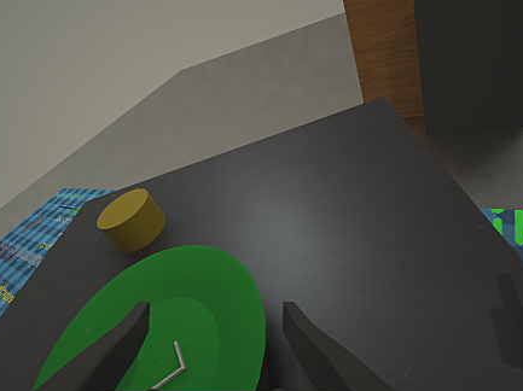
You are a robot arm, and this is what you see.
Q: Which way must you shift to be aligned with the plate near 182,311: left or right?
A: left
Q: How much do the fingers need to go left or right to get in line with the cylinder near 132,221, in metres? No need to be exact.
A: 0.08 metres to the left
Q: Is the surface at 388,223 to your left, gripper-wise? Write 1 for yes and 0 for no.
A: 0
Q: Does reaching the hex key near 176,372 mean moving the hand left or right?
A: left
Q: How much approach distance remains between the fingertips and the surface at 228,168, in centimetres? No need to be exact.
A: 19 centimetres
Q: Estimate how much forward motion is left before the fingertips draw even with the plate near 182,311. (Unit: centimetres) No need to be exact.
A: 5 centimetres
